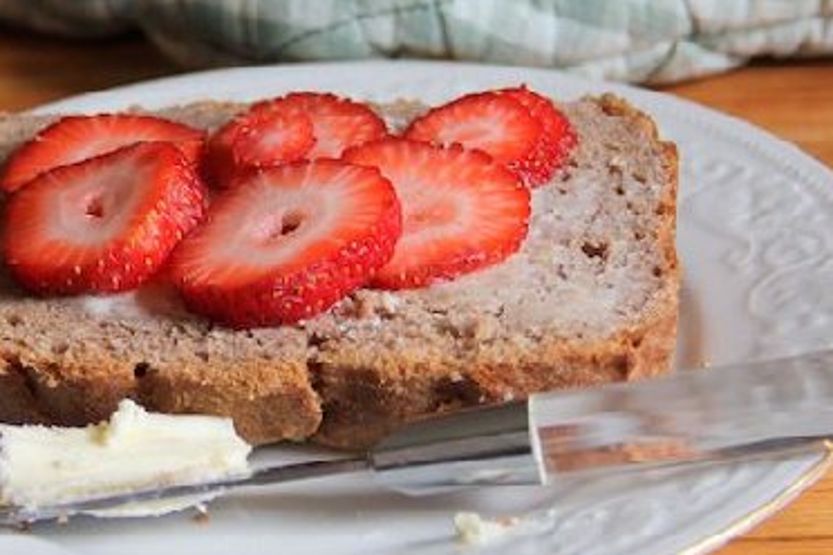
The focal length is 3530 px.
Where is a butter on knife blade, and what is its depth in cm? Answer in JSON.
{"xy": [110, 464], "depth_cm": 46.6}
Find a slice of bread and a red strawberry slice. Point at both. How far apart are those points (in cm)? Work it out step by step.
Slice of bread: at (303, 365), depth ~ 47.7 cm
Red strawberry slice: at (287, 242), depth ~ 48.8 cm
Offset in the image plane ~ 1.6 cm
Depth offset = 48.8 - 47.7 = 1.1 cm
Straight-line distance = sqrt(offset in the image plane**2 + depth offset**2) = sqrt(1.6**2 + 1.1**2) = 1.9 cm
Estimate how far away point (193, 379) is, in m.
0.477
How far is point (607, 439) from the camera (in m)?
0.452
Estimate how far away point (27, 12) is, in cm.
63.9
